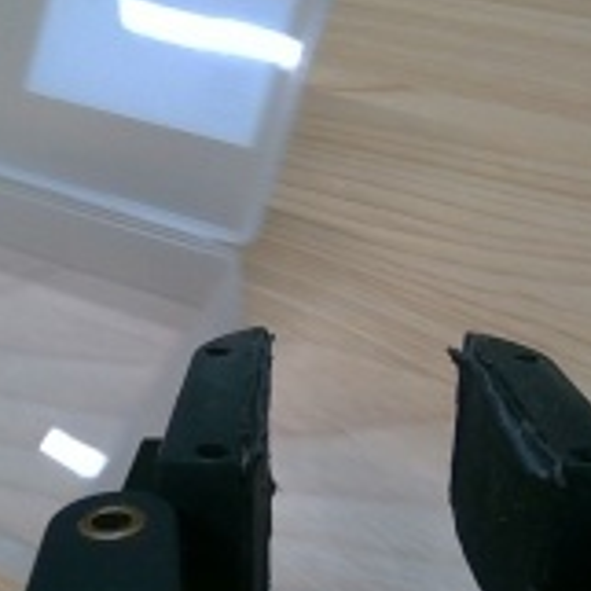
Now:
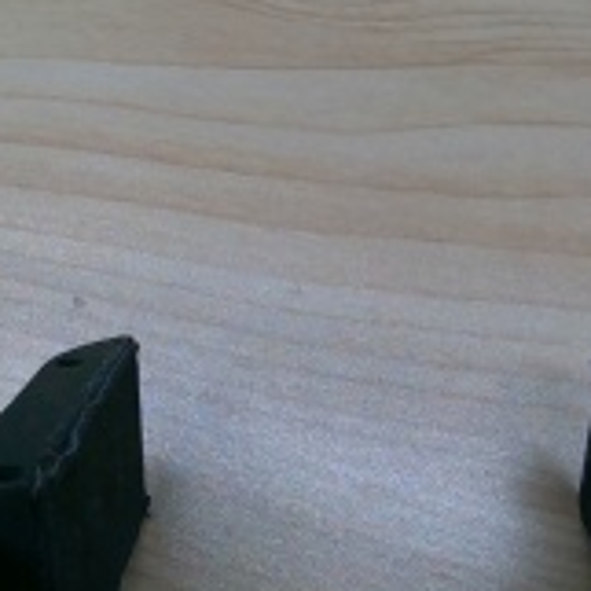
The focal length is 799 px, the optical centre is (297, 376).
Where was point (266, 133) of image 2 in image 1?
out of view
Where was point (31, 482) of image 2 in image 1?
on the gripper
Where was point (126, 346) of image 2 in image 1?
on the gripper
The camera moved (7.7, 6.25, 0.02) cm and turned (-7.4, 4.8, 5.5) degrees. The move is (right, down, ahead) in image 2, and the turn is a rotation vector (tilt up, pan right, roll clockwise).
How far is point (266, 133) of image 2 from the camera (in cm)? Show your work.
Same point in image 1: out of view, so can't triangulate
Estimated depth ~ 13.9 cm
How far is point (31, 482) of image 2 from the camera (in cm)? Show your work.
Same point in image 1: it moves with the camera, so can't triangulate
Estimated depth ~ 6.5 cm
